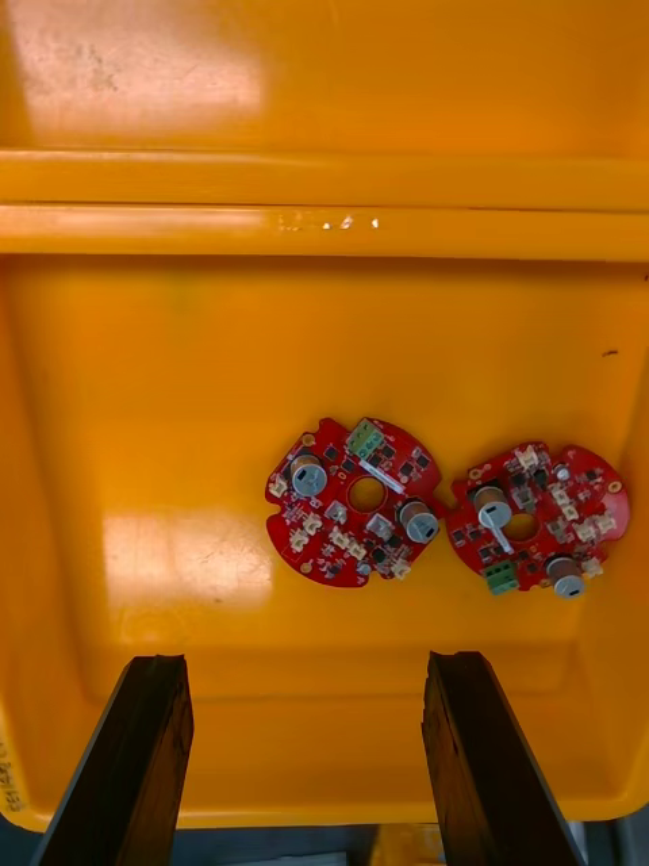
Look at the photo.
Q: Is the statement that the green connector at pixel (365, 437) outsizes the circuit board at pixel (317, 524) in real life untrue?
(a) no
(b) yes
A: b
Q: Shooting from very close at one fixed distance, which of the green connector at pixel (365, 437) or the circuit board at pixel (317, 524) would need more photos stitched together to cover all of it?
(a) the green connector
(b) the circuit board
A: b
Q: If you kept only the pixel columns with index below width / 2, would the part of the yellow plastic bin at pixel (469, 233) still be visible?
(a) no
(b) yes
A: a
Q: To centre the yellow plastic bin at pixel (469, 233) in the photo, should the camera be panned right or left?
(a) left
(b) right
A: b
